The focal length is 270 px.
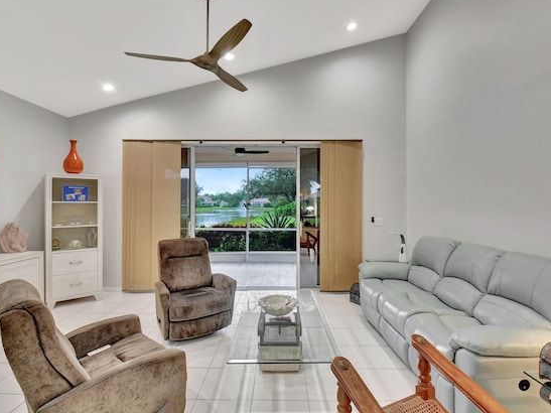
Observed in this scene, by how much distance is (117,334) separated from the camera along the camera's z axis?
6.42 feet

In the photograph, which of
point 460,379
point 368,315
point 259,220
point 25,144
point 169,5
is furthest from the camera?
point 259,220

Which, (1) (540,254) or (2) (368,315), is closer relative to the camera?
(1) (540,254)

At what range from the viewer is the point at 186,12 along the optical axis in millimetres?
2729

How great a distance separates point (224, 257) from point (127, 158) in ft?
10.7

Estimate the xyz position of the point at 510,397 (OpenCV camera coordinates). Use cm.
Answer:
(129, 105, 147)

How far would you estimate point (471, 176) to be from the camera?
9.18 ft

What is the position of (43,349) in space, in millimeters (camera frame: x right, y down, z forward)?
(-982, 604, 1149)

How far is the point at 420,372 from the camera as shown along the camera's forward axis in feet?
4.56

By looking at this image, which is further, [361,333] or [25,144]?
[25,144]

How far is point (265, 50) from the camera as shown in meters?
3.77

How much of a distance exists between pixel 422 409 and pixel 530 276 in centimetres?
133

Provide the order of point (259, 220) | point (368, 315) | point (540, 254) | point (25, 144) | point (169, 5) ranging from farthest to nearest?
point (259, 220) → point (25, 144) → point (368, 315) → point (169, 5) → point (540, 254)

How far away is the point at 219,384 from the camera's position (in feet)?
7.00

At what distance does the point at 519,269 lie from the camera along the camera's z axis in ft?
6.56

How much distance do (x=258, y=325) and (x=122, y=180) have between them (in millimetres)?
3347

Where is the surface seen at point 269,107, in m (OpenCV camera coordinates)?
(-0.09, -1.56, 4.27)

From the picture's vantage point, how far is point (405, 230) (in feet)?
13.8

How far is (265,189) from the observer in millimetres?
6529

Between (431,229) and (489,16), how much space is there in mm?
2313

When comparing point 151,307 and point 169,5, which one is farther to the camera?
point 151,307

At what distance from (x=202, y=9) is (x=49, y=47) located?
164 centimetres

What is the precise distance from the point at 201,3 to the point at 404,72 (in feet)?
10.3
